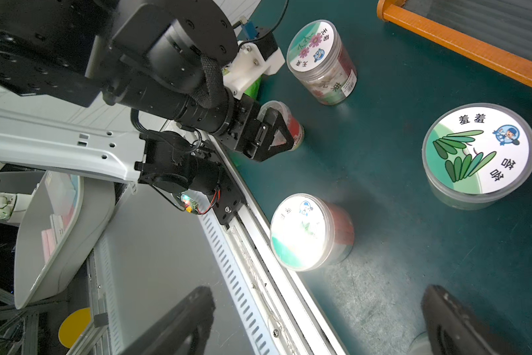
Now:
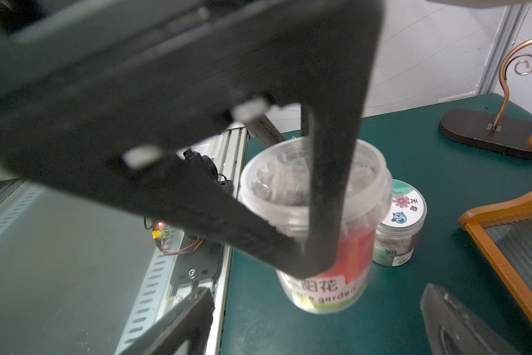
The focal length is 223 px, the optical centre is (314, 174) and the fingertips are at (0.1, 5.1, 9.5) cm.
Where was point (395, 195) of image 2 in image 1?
[309, 40]
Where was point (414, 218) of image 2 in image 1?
[329, 45]
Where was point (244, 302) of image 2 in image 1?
[270, 196]
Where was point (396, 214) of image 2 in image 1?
[316, 54]
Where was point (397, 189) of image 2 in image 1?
[308, 34]
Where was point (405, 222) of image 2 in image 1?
[324, 54]
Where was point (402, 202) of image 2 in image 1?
[316, 40]
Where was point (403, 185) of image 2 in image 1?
[311, 26]
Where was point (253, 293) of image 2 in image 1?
[271, 187]
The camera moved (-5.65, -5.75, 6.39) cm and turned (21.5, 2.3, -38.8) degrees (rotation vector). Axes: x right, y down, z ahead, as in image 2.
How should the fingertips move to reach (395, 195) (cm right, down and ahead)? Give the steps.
Match in image 1: (309, 40)
Lens distortion: small, but non-square pixels can throw off triangulation
Depth by eye: about 31.4 cm
Right of the camera: about 11.4 cm
Down from the camera: about 2.8 cm
From the fingertips = (right, down, depth) - fingertips = (11.4, 2.8, 31.4) - (0.1, 5.1, 9.5) = (11.3, -2.3, 21.9) cm
Is that point where the fingertips would close? no
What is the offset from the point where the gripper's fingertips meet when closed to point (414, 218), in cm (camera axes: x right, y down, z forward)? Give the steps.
Match in image 1: (329, 45)
Lens distortion: small, but non-square pixels can throw off triangulation
Depth by eye: about 28.3 cm
Right of the camera: about 12.7 cm
Down from the camera: about 5.2 cm
From the fingertips = (right, down, depth) - fingertips = (12.7, 5.2, 28.3) - (0.1, 5.1, 9.5) = (12.6, 0.1, 18.8) cm
Is that point where the fingertips would close? no
